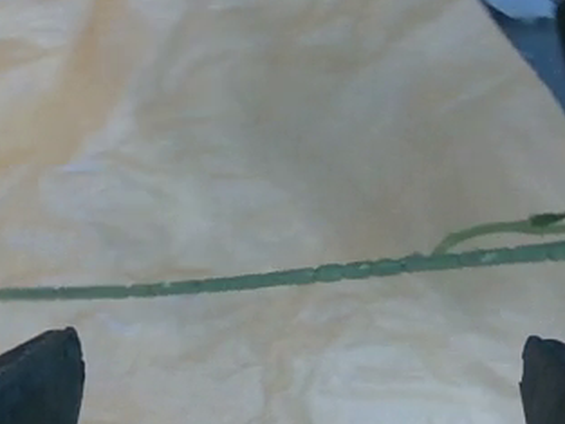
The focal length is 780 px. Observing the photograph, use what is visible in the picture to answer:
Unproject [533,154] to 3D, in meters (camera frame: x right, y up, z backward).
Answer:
(0.118, 0.027, -0.364)

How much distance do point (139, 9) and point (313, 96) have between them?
0.275 feet

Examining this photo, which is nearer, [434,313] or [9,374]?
[9,374]

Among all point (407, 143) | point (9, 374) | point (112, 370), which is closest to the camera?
point (9, 374)

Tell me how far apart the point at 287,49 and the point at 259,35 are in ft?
0.048

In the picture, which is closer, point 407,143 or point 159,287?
point 159,287

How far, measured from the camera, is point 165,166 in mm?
342

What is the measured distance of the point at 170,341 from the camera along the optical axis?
1.106ft

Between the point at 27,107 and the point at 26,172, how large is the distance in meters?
0.029

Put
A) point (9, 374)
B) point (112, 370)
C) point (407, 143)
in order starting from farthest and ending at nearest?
point (407, 143) → point (112, 370) → point (9, 374)

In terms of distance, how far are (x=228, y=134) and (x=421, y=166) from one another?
9.0 centimetres

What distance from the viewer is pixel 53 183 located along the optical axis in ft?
1.110

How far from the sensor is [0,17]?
33.5cm

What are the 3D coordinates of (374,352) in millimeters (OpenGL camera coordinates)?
(41, -63, -342)

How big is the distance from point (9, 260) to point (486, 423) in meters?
0.220

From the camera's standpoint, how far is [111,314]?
0.337m

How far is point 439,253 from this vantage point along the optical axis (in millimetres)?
352

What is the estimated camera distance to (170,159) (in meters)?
0.342

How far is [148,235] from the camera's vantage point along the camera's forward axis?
34.1 cm

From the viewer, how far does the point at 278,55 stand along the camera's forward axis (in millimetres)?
351

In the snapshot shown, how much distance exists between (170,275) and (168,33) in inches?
4.04

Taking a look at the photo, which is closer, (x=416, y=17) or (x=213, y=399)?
(x=213, y=399)

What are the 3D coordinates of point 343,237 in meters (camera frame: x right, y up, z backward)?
(0.028, -0.012, -0.353)
